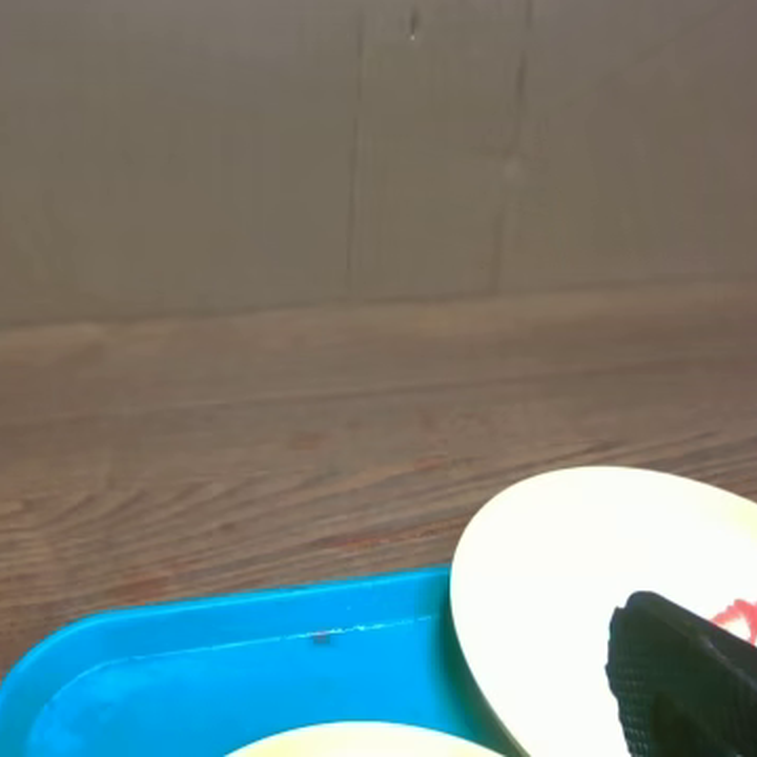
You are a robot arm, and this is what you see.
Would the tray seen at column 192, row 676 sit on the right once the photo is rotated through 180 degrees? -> yes
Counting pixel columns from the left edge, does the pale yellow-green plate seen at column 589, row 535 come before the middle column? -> no
